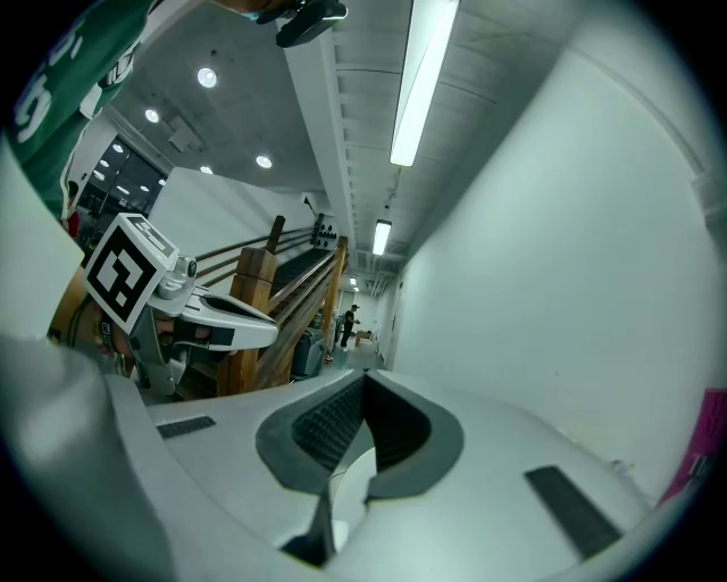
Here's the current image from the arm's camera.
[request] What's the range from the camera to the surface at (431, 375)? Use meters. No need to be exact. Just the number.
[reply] 1.3
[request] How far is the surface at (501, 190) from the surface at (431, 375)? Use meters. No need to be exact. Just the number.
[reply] 1.4
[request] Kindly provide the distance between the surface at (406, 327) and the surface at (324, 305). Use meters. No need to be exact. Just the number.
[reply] 1.3
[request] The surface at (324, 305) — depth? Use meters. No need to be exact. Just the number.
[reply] 2.8
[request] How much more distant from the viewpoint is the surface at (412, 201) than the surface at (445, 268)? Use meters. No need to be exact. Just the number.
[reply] 0.6
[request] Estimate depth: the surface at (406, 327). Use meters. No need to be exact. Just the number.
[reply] 2.4
